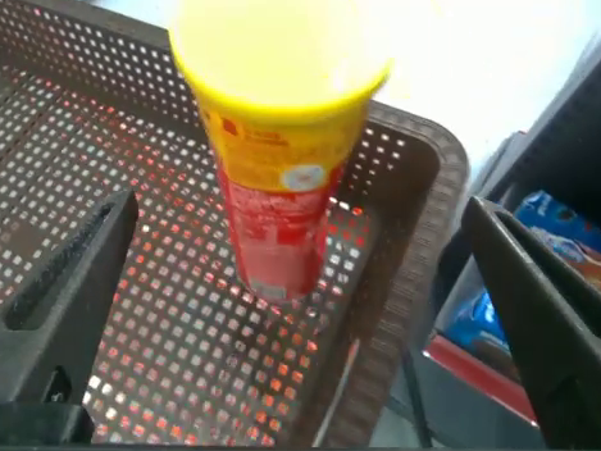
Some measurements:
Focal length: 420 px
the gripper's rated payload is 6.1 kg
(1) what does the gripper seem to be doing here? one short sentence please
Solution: it seems to be picking up a can from a basket or placing it there.
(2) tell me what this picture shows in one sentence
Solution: a red and yellow can with a yellow lid stands in a brown perforated basket between two dark gripper fingers, with some blue packaging off to the right.
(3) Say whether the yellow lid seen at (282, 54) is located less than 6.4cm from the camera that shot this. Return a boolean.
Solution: False
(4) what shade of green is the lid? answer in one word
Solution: yellow
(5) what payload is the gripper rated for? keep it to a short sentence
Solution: the gripper is rated for 6.1 kg.
